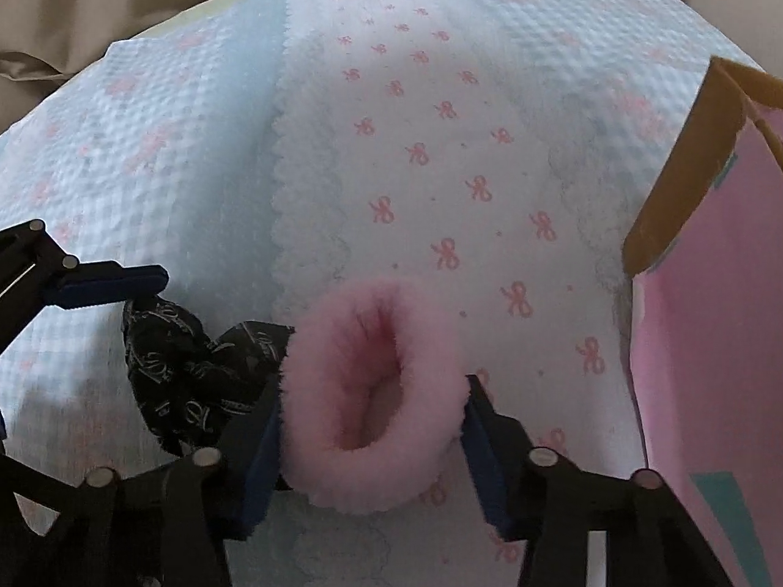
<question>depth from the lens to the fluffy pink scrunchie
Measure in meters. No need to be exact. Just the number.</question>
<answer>0.12</answer>
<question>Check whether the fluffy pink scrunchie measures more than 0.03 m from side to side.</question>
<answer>Yes</answer>
